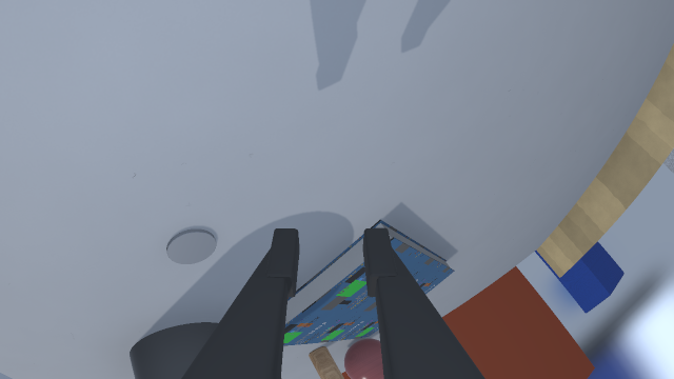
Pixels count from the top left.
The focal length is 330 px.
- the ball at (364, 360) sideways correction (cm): right: 3.9
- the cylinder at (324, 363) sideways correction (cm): left: 1.0
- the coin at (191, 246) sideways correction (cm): left: 6.0
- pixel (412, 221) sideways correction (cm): right: 5.6
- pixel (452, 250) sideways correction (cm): right: 12.5
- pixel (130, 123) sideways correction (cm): left: 5.9
